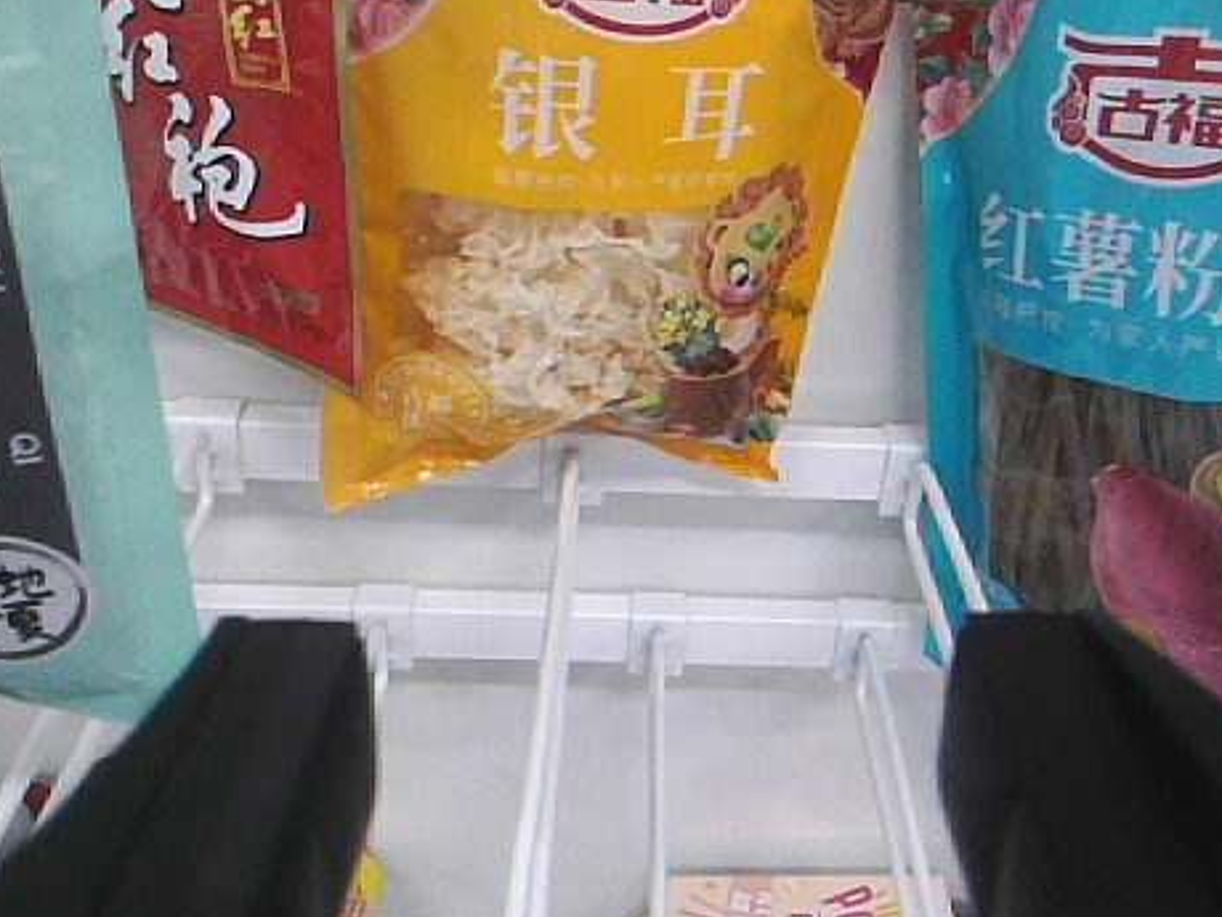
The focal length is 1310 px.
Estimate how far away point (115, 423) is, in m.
0.23
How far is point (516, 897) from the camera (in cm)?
32.7
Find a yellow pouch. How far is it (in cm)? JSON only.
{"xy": [607, 131], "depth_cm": 41.3}
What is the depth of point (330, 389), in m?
0.47
